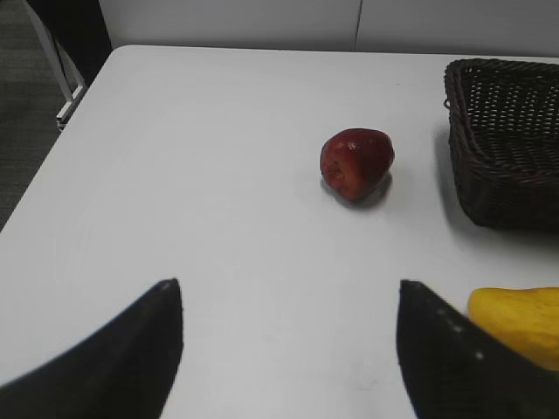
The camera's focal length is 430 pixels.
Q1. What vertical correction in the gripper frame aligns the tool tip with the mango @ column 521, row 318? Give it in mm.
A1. 128 mm down.

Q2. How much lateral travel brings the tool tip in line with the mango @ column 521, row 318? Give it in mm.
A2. 176 mm right.

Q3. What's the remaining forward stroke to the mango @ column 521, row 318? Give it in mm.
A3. 168 mm.

